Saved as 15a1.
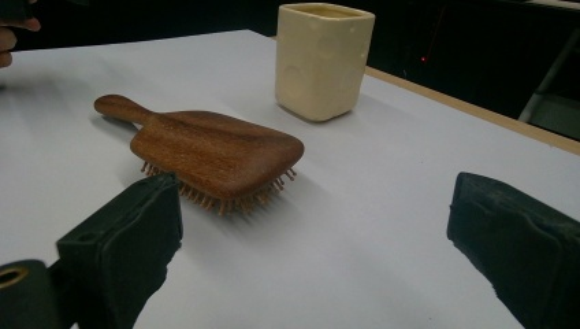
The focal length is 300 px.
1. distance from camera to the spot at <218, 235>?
approximately 7.9 in
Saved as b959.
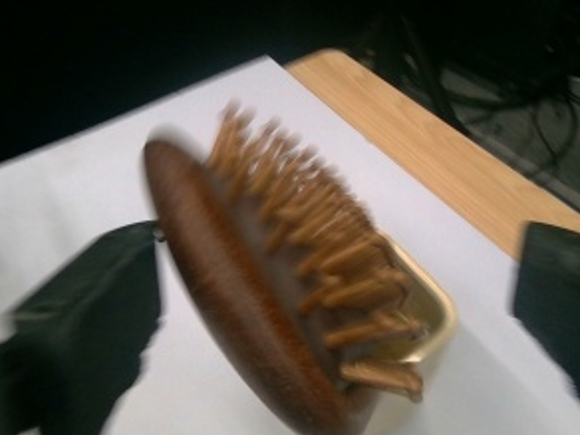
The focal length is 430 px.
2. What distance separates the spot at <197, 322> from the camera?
approximately 12.8 in
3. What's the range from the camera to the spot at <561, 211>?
approximately 14.9 in
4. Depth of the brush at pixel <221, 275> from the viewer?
approximately 3.7 in
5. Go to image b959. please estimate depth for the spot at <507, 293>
approximately 12.4 in
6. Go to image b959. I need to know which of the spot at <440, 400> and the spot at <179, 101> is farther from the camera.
the spot at <179, 101>
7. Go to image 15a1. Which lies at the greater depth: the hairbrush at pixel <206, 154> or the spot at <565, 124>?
the spot at <565, 124>
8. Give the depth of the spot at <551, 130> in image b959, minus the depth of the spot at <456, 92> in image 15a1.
-9.3 in
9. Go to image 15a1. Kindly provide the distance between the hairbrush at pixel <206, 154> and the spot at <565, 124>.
approximately 67.2 in
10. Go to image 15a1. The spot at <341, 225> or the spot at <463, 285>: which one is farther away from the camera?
the spot at <341, 225>
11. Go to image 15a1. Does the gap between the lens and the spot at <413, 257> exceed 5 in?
yes
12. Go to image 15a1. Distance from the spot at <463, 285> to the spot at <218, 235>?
approximately 6.2 in
